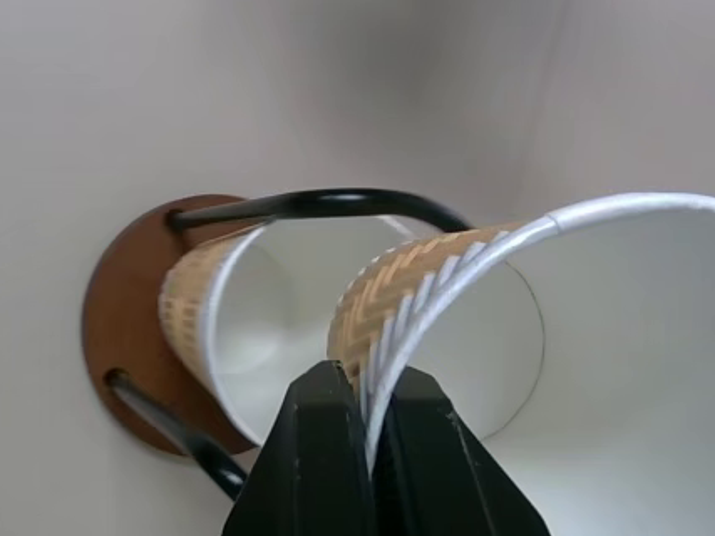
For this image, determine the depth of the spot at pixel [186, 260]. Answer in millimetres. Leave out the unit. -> 247
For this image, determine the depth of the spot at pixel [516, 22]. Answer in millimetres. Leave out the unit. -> 350
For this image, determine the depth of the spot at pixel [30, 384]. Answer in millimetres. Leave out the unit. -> 235
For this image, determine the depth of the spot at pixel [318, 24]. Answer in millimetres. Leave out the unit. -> 291
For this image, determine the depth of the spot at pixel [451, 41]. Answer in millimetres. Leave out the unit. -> 329
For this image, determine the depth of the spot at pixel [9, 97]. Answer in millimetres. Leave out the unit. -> 228
